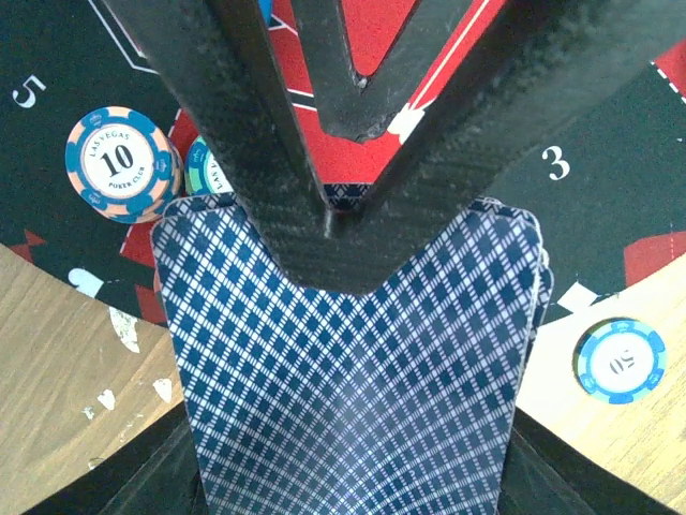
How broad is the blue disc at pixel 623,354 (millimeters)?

I'd estimate 40 mm.

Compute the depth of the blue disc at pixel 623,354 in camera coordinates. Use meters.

It's 0.19 m away.

